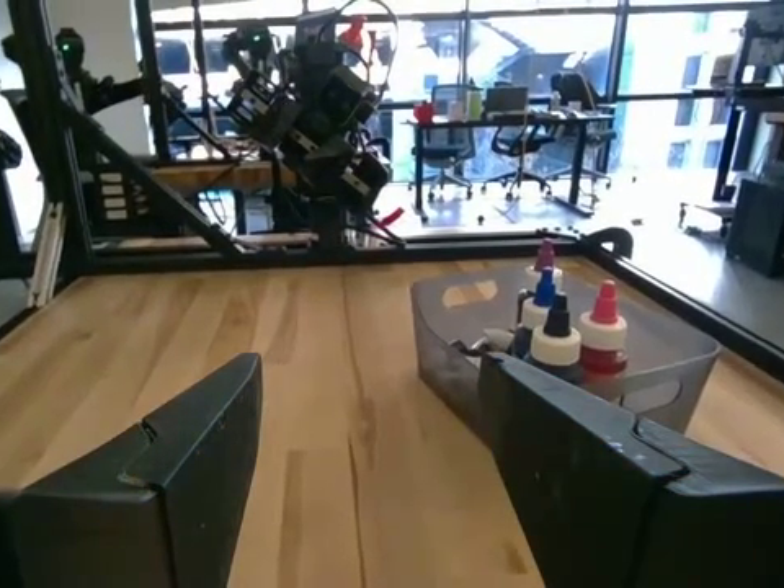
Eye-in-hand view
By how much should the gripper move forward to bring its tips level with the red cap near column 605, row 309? 201mm
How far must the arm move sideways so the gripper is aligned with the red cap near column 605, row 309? Right by 153mm
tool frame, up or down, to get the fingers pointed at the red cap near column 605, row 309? Down
